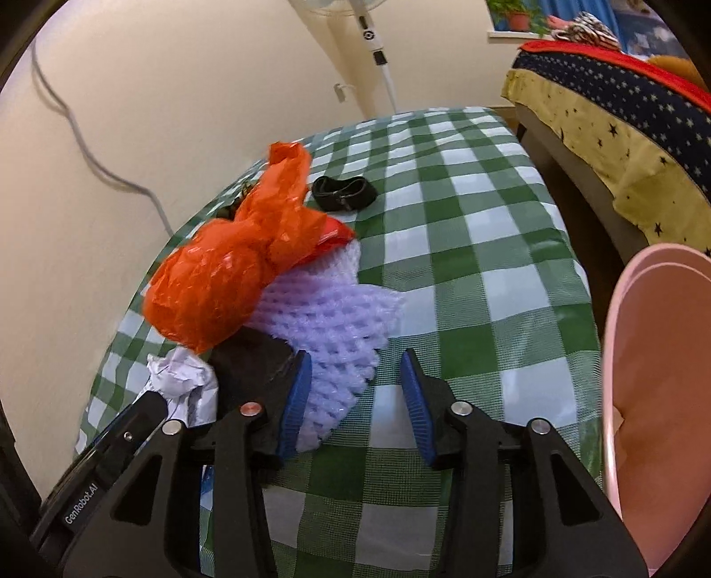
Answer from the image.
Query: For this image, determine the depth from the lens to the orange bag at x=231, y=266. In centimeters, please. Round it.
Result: Approx. 10 cm
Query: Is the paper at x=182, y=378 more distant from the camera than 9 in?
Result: No
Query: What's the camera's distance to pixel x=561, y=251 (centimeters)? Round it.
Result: Approx. 12 cm
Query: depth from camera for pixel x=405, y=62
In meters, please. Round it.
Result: Approx. 0.96 m
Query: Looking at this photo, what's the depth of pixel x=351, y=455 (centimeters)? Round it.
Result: Approx. 11 cm
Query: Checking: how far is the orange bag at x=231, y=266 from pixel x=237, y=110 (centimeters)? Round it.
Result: Approx. 57 cm
